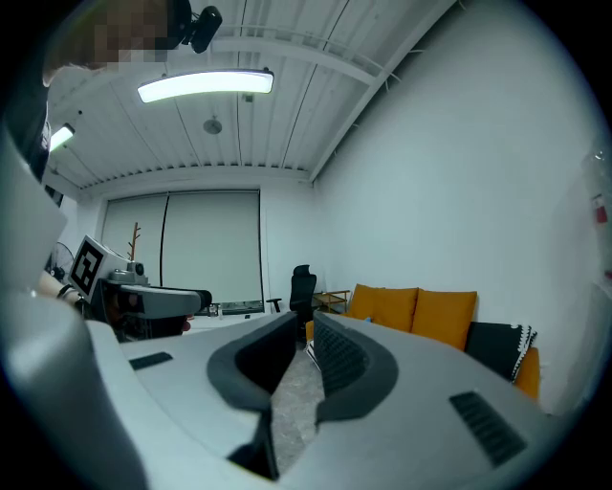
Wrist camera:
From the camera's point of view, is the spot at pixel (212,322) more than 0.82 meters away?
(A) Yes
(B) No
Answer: (A)
